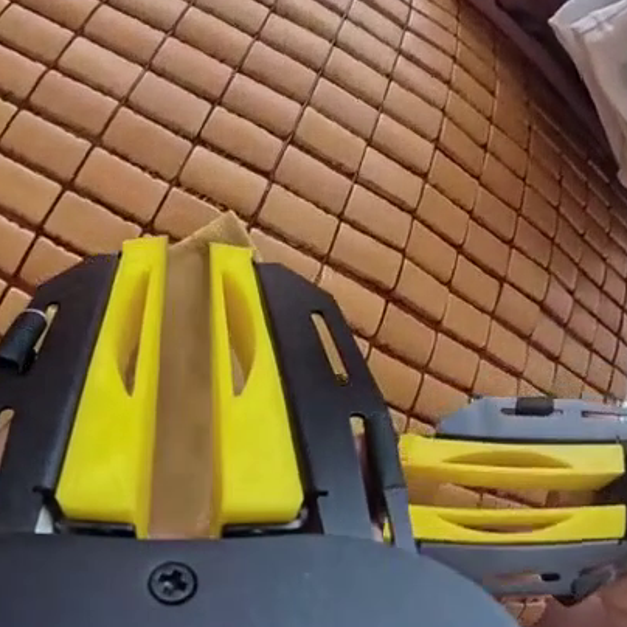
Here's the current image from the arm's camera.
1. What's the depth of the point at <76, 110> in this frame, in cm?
Looks like 15.0 cm.
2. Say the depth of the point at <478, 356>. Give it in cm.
The point at <478, 356> sits about 24.2 cm away.
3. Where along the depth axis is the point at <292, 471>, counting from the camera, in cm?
The camera is 7.3 cm from the point at <292, 471>.
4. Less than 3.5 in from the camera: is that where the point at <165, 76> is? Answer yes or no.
no
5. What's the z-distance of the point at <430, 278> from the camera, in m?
It's roughly 0.226 m from the lens.
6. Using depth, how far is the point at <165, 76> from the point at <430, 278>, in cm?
~16.3 cm
